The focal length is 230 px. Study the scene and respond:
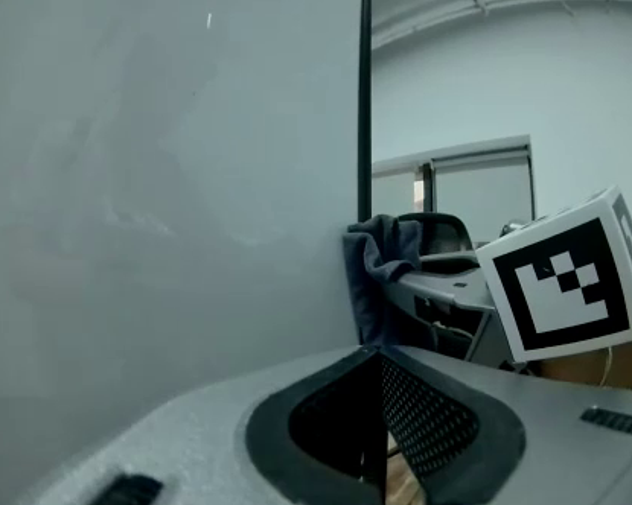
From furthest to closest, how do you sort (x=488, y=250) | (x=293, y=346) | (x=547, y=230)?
(x=293, y=346) → (x=488, y=250) → (x=547, y=230)

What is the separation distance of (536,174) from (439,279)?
1466 millimetres

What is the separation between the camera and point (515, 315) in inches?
3.02

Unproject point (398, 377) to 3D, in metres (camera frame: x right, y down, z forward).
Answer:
(0.032, 0.053, 0.085)

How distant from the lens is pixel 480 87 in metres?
1.07

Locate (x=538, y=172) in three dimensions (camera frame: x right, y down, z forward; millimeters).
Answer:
(1270, -468, 884)

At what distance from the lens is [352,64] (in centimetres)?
22.3

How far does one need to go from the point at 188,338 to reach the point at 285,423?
11.7 centimetres

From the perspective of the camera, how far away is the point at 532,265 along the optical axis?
6.9cm

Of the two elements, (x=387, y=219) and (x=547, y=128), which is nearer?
(x=387, y=219)

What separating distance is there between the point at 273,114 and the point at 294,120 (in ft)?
0.07

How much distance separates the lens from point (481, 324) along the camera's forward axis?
3.96 inches

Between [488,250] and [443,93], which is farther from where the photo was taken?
[443,93]

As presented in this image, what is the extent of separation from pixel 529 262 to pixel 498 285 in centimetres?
1.8

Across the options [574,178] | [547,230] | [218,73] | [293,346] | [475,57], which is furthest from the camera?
[475,57]

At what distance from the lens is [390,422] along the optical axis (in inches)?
3.49

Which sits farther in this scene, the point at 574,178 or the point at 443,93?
the point at 443,93

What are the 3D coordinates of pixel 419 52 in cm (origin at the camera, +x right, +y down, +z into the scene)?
(75.8, -167.3, 136.2)

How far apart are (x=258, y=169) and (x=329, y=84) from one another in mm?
126

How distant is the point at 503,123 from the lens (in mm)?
1001

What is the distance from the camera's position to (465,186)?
137.3cm

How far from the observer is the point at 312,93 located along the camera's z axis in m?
0.19

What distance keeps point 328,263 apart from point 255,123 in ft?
0.45
